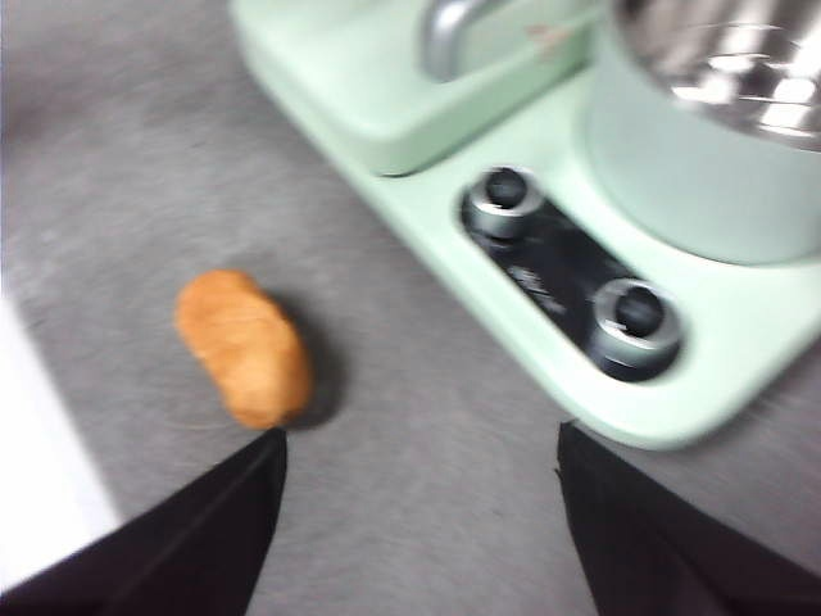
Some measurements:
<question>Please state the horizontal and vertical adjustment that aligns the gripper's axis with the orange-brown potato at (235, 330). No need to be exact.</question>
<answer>9 centimeters left; 5 centimeters down</answer>
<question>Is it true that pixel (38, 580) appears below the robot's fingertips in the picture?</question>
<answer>yes</answer>
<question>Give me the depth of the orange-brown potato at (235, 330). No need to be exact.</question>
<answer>29 centimeters</answer>
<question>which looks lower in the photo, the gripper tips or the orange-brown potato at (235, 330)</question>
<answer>the gripper tips</answer>
